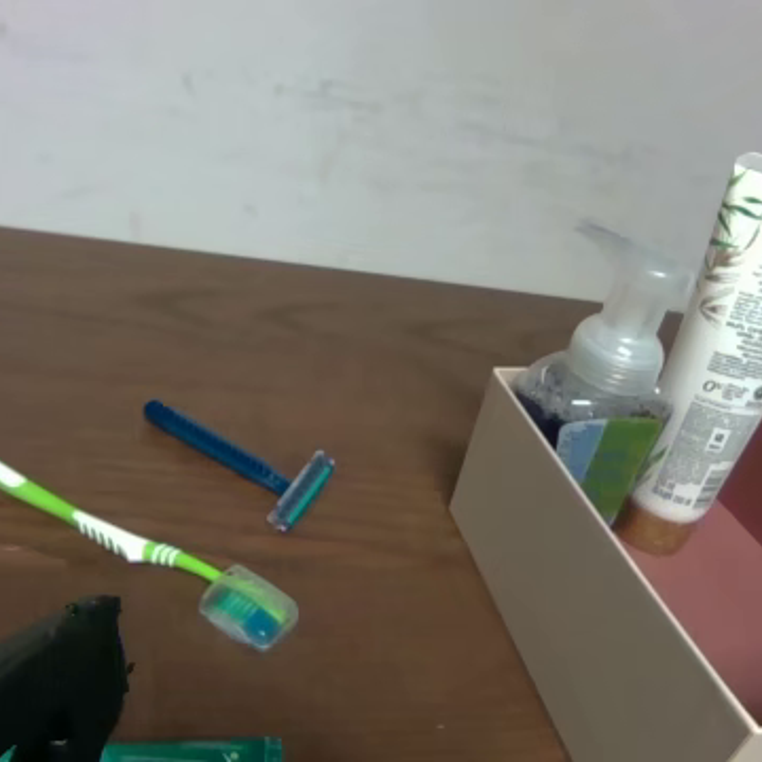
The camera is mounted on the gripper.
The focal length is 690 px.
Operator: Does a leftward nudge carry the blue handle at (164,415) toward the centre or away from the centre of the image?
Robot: away from the centre
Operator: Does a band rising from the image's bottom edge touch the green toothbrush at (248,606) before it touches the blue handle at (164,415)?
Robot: yes
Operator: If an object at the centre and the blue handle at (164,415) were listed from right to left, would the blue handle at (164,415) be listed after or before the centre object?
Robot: after
